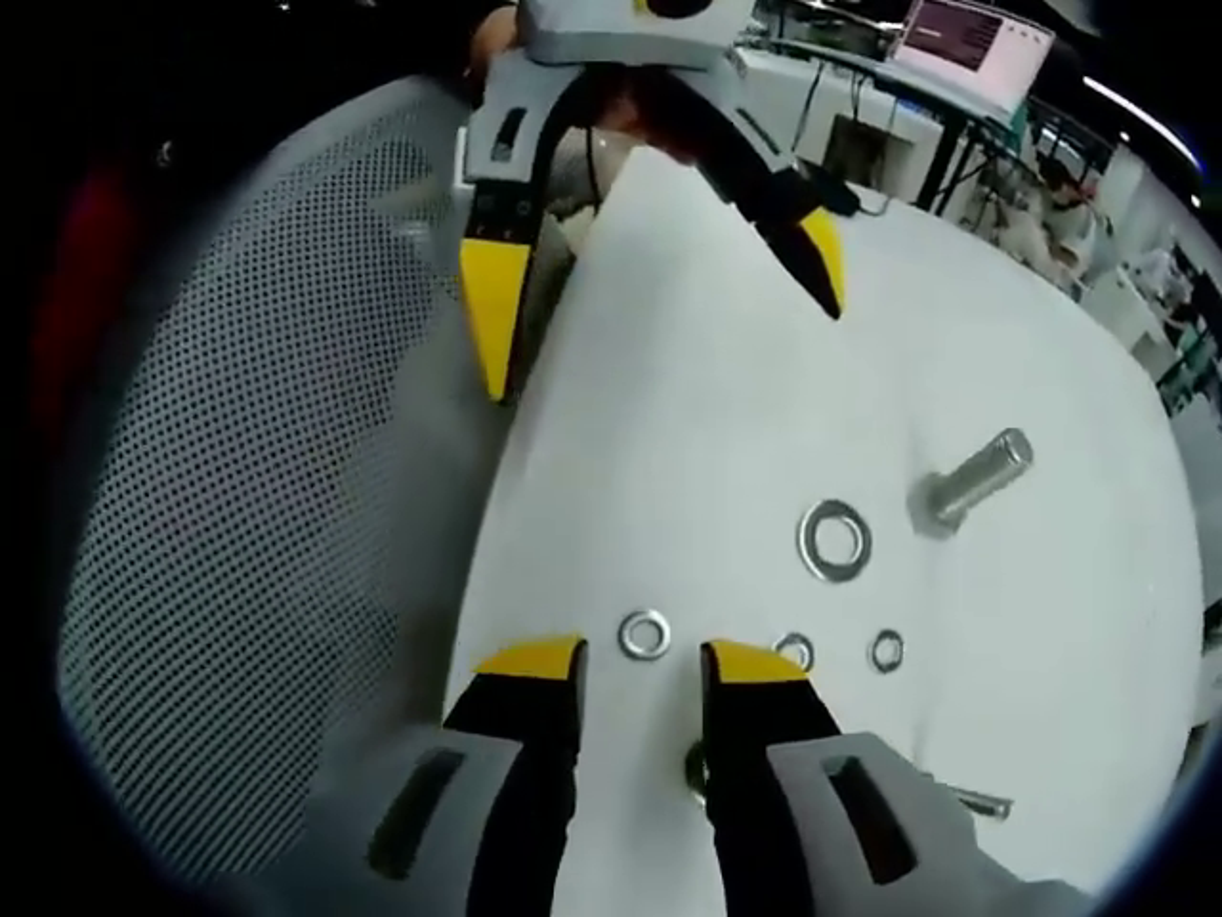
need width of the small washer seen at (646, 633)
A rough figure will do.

About 2 cm.

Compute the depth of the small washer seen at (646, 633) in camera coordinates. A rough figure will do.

About 14 cm.

